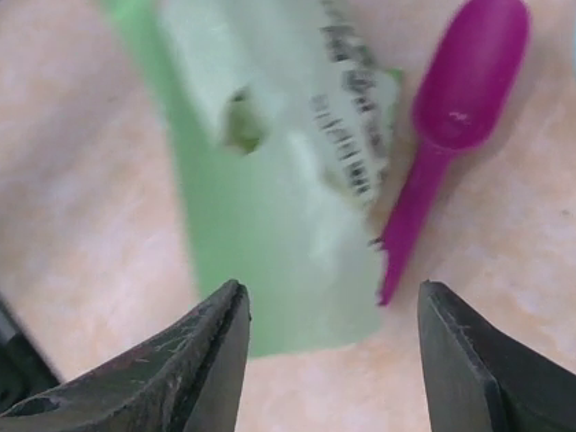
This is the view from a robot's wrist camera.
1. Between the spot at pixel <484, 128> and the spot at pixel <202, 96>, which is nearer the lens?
The spot at pixel <202, 96>.
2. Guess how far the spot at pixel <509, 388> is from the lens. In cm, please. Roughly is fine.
Around 8 centimeters.
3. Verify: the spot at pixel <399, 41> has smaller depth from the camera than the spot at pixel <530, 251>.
No.
